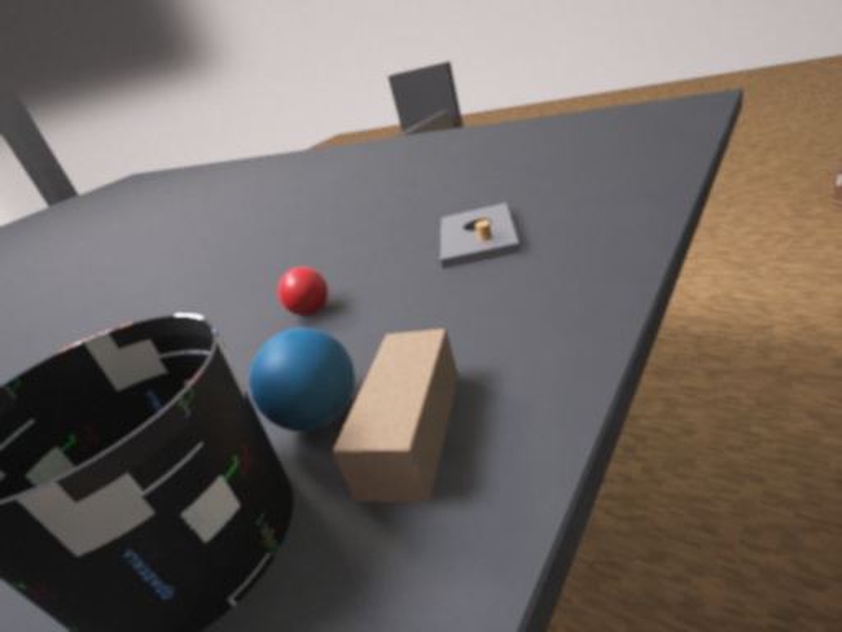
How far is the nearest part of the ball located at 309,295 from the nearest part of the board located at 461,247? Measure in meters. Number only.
0.104

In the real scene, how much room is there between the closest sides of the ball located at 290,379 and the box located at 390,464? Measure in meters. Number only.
0.016

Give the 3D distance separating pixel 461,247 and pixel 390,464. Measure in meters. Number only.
0.273

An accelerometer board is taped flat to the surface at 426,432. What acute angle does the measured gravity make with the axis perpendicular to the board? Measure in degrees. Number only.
90

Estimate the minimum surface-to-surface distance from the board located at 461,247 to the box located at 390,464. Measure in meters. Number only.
0.157

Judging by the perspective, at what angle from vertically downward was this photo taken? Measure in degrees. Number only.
61

